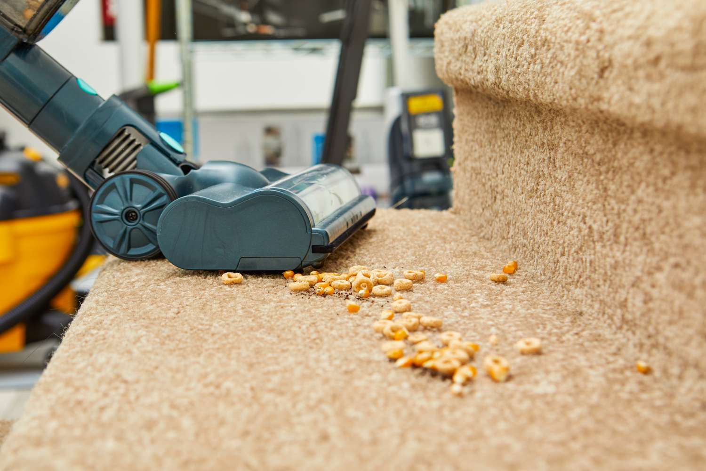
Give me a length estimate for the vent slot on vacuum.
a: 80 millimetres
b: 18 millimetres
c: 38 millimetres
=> c
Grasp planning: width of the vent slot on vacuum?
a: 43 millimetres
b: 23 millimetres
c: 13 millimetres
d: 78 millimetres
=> b
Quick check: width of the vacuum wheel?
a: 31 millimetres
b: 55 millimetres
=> b
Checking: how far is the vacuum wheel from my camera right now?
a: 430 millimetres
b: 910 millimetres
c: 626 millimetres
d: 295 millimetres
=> c
